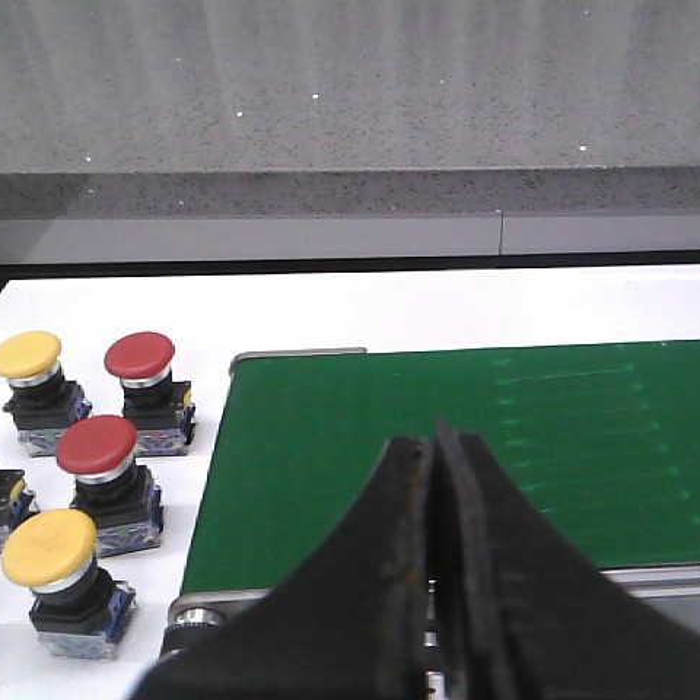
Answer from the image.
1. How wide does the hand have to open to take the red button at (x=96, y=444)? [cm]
3.6 centimeters
